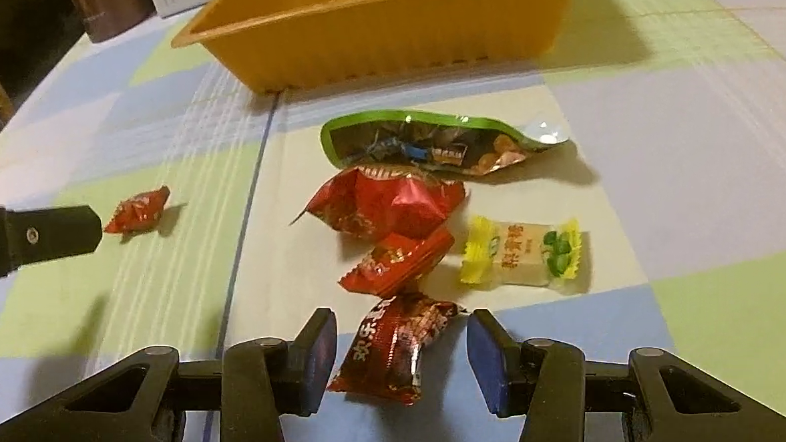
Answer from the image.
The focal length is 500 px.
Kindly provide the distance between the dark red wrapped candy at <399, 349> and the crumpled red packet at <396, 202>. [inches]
Close to 2.5 in.
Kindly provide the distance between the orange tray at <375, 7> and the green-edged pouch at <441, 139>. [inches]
Close to 4.0 in.
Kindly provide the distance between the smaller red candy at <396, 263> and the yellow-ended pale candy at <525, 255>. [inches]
Close to 1.9 in.
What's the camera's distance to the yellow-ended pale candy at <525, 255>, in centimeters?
About 18.0 cm.
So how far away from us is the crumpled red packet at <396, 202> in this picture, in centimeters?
The crumpled red packet at <396, 202> sits about 19.3 cm away.
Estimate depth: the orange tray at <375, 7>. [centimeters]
Depth: 27.0 cm.
